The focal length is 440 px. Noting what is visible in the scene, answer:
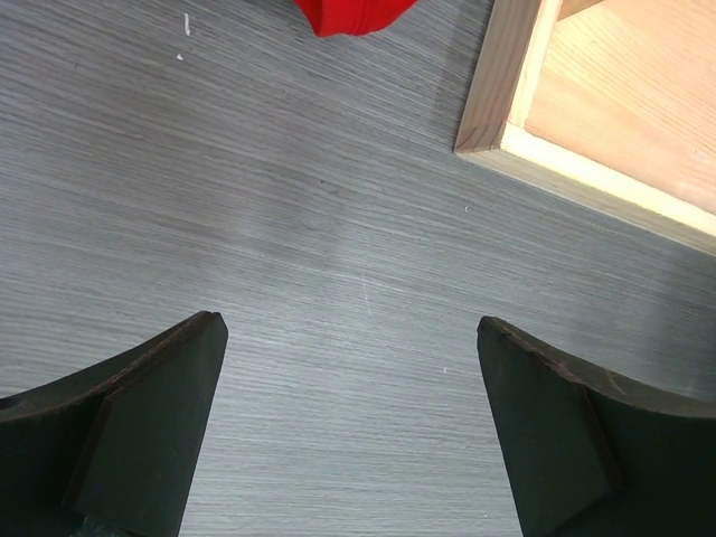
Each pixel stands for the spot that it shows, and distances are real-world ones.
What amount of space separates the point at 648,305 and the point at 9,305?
472 millimetres

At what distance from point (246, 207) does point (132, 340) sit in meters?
0.100

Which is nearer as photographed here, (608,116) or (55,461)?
(55,461)

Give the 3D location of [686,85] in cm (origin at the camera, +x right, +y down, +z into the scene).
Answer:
(27.0, -15.3, 35.8)

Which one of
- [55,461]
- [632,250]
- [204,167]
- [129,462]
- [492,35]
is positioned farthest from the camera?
[632,250]

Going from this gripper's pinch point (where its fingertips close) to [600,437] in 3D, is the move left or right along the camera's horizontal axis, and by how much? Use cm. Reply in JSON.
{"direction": "right", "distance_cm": 4.5}

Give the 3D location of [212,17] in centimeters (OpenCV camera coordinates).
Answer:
(-8.0, -13.8, 23.7)

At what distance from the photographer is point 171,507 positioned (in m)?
0.107

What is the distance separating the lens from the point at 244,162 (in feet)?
0.836

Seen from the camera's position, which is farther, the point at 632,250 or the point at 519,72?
the point at 632,250

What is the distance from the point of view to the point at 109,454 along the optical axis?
0.080 m

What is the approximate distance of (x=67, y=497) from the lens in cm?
6.9

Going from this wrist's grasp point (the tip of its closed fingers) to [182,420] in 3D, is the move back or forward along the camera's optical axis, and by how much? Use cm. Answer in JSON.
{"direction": "back", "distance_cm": 3.5}

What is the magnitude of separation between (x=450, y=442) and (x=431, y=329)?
0.095 meters

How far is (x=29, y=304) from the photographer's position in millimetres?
229

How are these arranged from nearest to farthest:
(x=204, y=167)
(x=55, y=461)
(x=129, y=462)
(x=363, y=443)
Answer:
(x=55, y=461) < (x=129, y=462) < (x=204, y=167) < (x=363, y=443)

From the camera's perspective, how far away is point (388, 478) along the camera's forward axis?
32.5 cm

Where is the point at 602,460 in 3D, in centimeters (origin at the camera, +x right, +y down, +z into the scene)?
(4.2, 3.3, 7.5)

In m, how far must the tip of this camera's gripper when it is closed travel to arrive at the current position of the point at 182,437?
0.061

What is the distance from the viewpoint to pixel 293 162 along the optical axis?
0.264 meters

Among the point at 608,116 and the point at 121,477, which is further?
the point at 608,116

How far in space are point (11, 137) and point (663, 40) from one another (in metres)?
0.446

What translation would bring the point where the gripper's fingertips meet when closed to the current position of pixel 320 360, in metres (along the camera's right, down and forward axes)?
(-0.022, 0.041, 0.142)

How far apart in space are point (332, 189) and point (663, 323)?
34.0 centimetres

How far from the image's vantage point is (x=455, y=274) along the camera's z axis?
316 mm

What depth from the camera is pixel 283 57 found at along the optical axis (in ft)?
0.829

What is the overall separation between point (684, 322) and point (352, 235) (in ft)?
1.131
